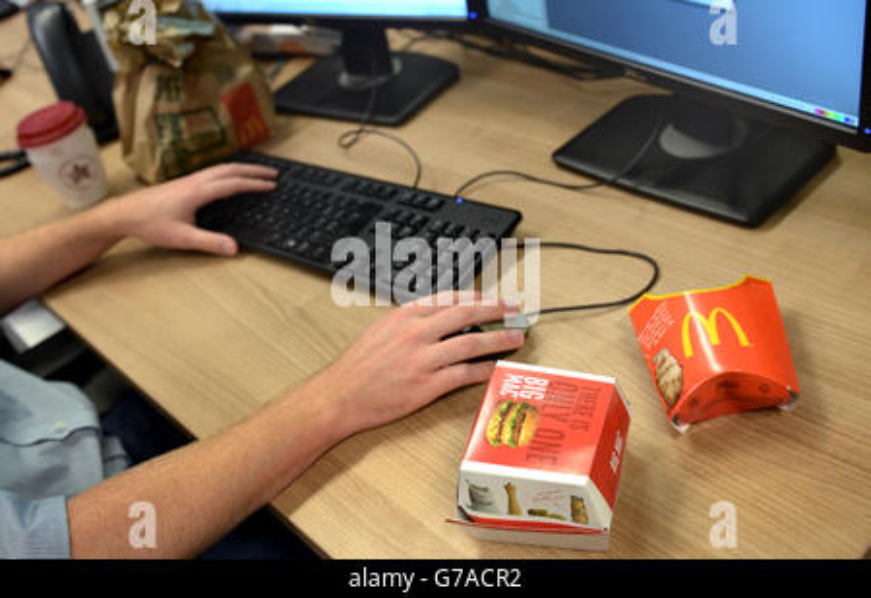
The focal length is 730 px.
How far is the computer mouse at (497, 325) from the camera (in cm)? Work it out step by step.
Endpoints: (441, 340), (530, 320)
Physical size ≈ 9.0 cm
Size in pixels = √((530 − 441)² + (340 − 320)²) = 91 px
Distance from the camera = focal length × physical size ÷ size in pixels = 730 × 9.0 ÷ 91 = 72.2 cm
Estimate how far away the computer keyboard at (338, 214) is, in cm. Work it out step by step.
Endpoints: (231, 159), (520, 222)
Physical size ≈ 35.2 cm
Size in pixels = √((520 − 231)² + (222 − 159)²) = 296 px
Distance from the camera = focal length × physical size ÷ size in pixels = 730 × 35.2 ÷ 296 = 86.8 cm
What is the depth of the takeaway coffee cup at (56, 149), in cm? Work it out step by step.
Endpoints: (42, 107), (84, 208)
Physical size ≈ 15.5 cm
Size in pixels = √((84 − 42)² + (208 − 107)²) = 109 px
Distance from the camera = focal length × physical size ÷ size in pixels = 730 × 15.5 ÷ 109 = 103.8 cm
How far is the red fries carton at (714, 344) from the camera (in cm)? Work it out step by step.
Endpoints: (646, 366), (787, 334)
Physical size ≈ 12.1 cm
Size in pixels = √((787 − 646)² + (366 − 334)²) = 145 px
Distance from the camera = focal length × physical size ÷ size in pixels = 730 × 12.1 ÷ 145 = 60.9 cm
